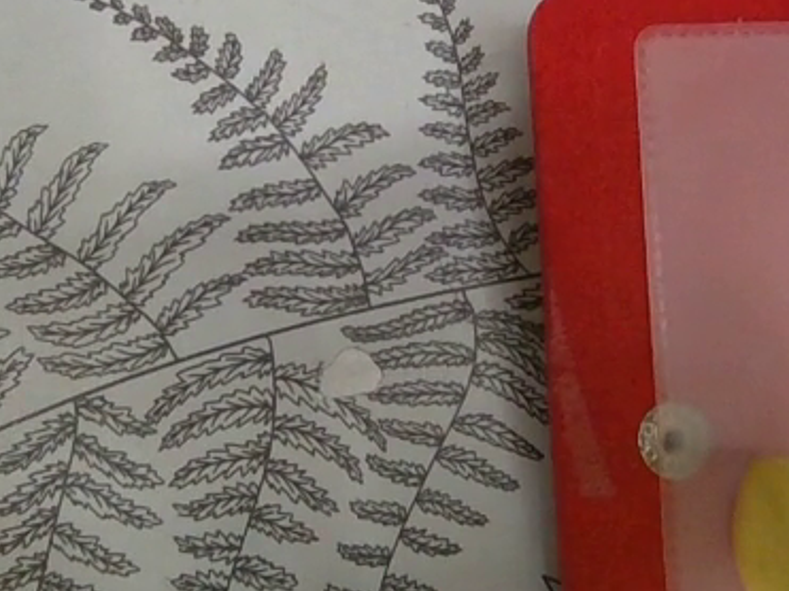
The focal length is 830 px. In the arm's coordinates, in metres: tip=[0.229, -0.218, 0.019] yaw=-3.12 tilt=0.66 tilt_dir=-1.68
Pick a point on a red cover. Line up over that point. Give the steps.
Red cover: pixel (588, 24)
Spot straight below the gripper: (316, 500)
Offset right in the picture ≈ 0.033 m
Offset up in the picture ≈ 0.056 m
Picture right, in the arm's axes = (cos(yaw), sin(yaw)) = (cos(-3.12), sin(-3.12)) = (-1.000, -0.022)
Picture up, in the arm's axes = (-sin(yaw), cos(yaw)) = (0.022, -1.000)
Move = offset right × picture right + offset up × picture up = 0.033 × (-1.000, -0.022) + 0.056 × (0.022, -1.000) = (-0.032, -0.057) m
New position = tip + move = (0.229, -0.218) + (-0.032, -0.057) = (0.197, -0.275) m
Distance to move = √((-0.032)² + (-0.057)²) = 0.065 m
Lined up before the move (within 0.02 m)? 0.065 ≥ 0.02, so no
